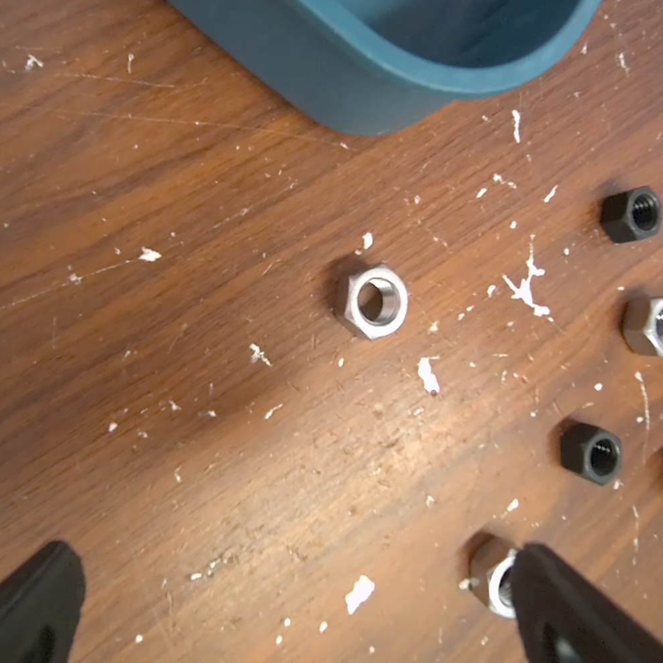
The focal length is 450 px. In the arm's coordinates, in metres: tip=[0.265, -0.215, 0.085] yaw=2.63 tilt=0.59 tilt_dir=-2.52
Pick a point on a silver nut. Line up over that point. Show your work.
Silver nut: pixel (371, 309)
Where the gripper would land: (239, 462)
Gap right in the picture: about 0.050 m
Gap up in the picture: about 0.051 m
Picture right, in the arm's axes = (cos(yaw), sin(yaw)) = (cos(2.63), sin(2.63)) = (-0.872, 0.490)
Picture up, in the arm's axes = (-sin(yaw), cos(yaw)) = (-0.490, -0.872)
Move = gap right * picture right + gap up * picture up = 0.050 * (-0.872, 0.490) + 0.051 * (-0.490, -0.872) = (-0.069, -0.020) m
Goal = tip + move = (0.265, -0.215) + (-0.069, -0.020) = (0.196, -0.235) m
Distance to move = sqrt((-0.069)^2 + (-0.020)^2) = 0.072 m
Lined up before moving (within 0.02 m)? 0.072 >= 0.02, so no
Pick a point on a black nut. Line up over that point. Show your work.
Black nut: pixel (633, 209)
Where the gripper would land: (239, 462)
Gap right in the picture: about 0.175 m
Gap up in the picture: about 0.094 m
Picture right, in the arm's axes = (cos(yaw), sin(yaw)) = (cos(2.63), sin(2.63)) = (-0.872, 0.490)
Picture up, in the arm's axes = (-sin(yaw), cos(yaw)) = (-0.490, -0.872)
Move = gap right * picture right + gap up * picture up = 0.175 * (-0.872, 0.490) + 0.094 * (-0.490, -0.872) = (-0.199, 0.004) m
Goal = tip + move = (0.265, -0.215) + (-0.199, 0.004) = (0.066, -0.211) m
Distance to move = sqrt((-0.199)^2 + 0.004^2) = 0.199 m
Lined up before moving (within 0.02 m)? 0.199 >= 0.02, so no
